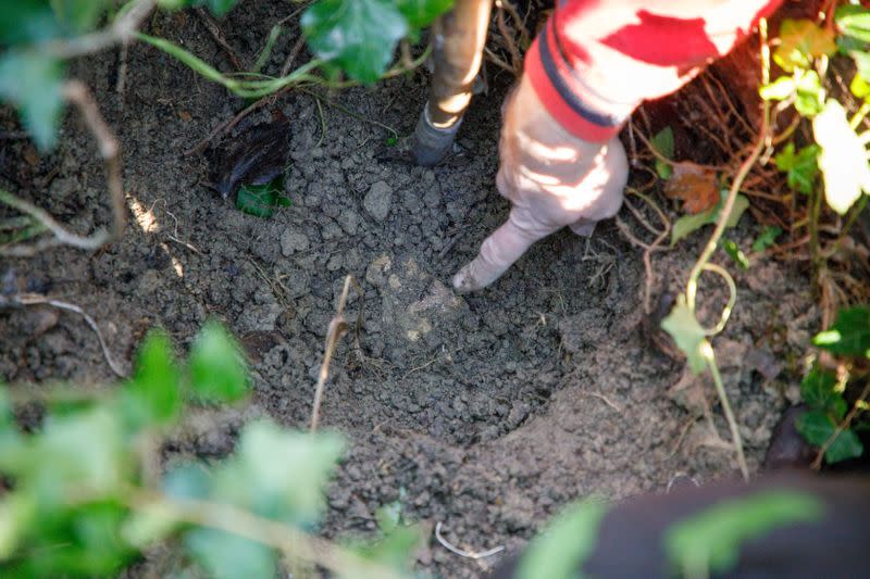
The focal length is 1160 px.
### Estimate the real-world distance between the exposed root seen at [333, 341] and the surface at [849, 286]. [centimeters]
44.2 cm.

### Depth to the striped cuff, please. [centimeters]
97.2 cm.

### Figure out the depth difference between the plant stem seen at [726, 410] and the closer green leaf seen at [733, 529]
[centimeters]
28.7 cm.

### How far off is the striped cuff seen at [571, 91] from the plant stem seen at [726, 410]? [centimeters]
29.4 cm.

